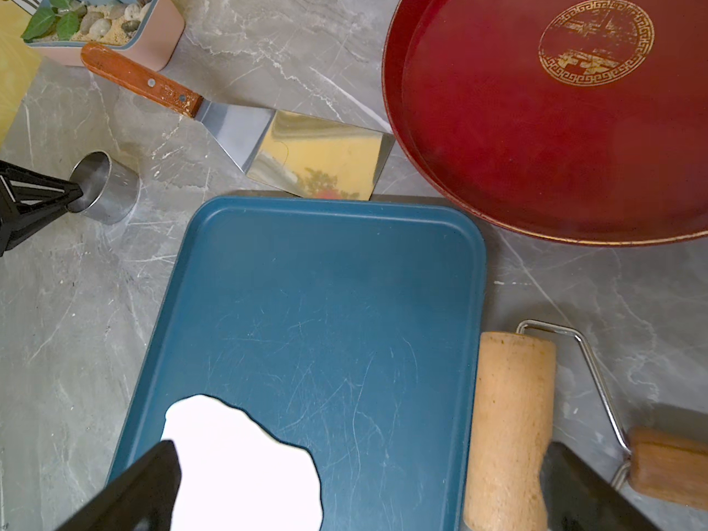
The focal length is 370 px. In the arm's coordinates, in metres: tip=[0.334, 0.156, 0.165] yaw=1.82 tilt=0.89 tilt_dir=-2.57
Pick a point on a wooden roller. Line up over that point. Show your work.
Wooden roller: pixel (508, 432)
Spot straight below the gripper: (446, 427)
Offset right in the picture ≈ 0.036 m
Offset up in the picture ≈ 0.000 m
Picture right, in the arm's axes = (cos(yaw), sin(yaw)) = (cos(1.82), sin(1.82)) = (-0.247, 0.969)
Picture up, in the arm's axes = (-sin(yaw), cos(yaw)) = (-0.969, -0.247)
Move = offset right · picture right + offset up · picture up = 0.036 · (-0.247, 0.969) + 0.000 · (-0.969, -0.247) = (-0.009, 0.035) m
Target = tip + move = (0.334, 0.156) + (-0.009, 0.035) = (0.325, 0.191) m
Distance to move = √((-0.009)² + 0.035²) = 0.036 m
Already lined up (within 0.02 m)? 0.036 ≥ 0.02, so no
